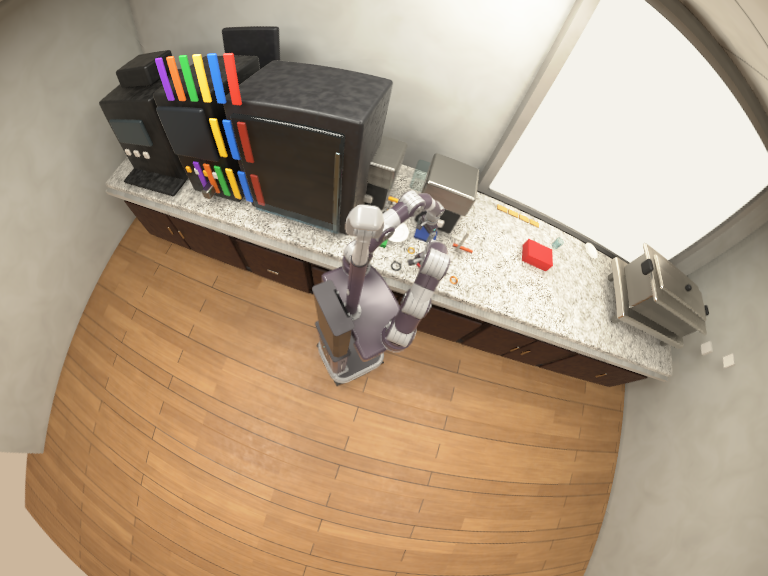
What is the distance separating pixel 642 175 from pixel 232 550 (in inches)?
175.46

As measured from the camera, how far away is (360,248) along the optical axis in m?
0.739

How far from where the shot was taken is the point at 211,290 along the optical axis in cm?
240.8

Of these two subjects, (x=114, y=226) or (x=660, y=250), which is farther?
(x=114, y=226)

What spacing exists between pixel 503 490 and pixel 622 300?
194.1 centimetres

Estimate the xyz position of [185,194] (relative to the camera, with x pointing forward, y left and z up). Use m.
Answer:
(1.695, 1.436, 0.676)

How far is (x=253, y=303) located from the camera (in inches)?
95.85

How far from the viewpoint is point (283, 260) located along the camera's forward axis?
2.034 metres

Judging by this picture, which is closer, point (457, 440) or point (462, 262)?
point (462, 262)

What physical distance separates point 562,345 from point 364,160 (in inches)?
69.82

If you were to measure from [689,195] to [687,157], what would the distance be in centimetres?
40.0

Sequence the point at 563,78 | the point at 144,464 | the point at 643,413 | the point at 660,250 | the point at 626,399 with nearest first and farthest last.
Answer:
the point at 563,78, the point at 144,464, the point at 660,250, the point at 643,413, the point at 626,399

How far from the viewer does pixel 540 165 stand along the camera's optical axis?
1.833m

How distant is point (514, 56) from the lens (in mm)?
1283

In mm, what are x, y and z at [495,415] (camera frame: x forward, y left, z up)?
(2365, -1022, -1169)

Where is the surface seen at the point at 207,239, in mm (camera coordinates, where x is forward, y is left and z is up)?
(2107, 1475, 405)

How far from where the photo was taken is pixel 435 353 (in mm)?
2522

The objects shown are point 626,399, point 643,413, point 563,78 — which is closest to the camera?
point 563,78

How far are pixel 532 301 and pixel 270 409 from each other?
2.143 m

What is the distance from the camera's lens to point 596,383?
257.0cm

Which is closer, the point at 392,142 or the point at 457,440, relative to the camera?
the point at 392,142

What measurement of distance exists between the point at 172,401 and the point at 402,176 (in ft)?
8.818

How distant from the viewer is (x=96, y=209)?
189.6cm
